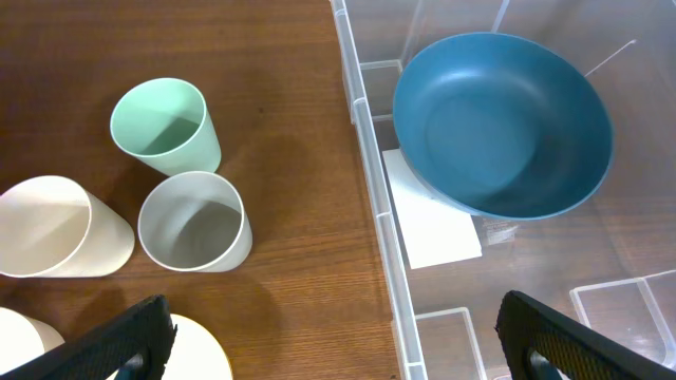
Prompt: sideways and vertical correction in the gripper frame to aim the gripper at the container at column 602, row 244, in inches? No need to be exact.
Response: 10 inches to the right, 5 inches down

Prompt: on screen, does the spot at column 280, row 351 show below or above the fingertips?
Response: below

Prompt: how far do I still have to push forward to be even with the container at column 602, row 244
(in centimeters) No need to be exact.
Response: approximately 21 centimeters

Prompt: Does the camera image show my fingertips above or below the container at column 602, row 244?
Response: below

